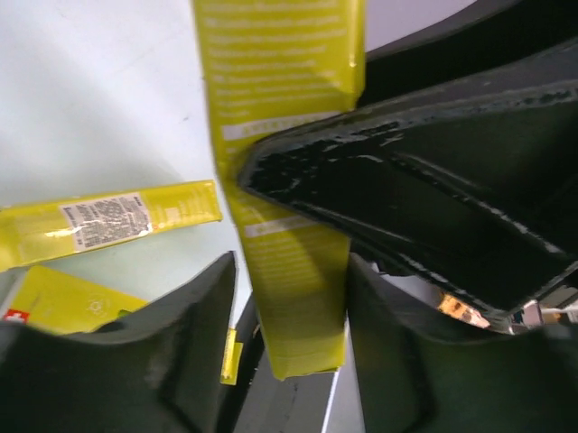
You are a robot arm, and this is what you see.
### What is the distance between the spot at pixel (414, 315) and the spot at pixel (461, 147), measured point to point? (Unit: cm) Reply in plain English.
4.0 cm

### Could you figure out which of the spot at pixel (298, 400) and the spot at pixel (342, 62) is farther away? Reply in plain English.
The spot at pixel (298, 400) is further away.

### How far do you reckon the spot at pixel (82, 29) is from the spot at pixel (275, 400)? (Unit: cm) Reply in plain English.
Just about 37.9 cm.

### Estimate how far the spot at pixel (342, 62) lies from the spot at pixel (174, 185) in the physical scene. (Unit: cm) Reply in plain English.
~23.6 cm

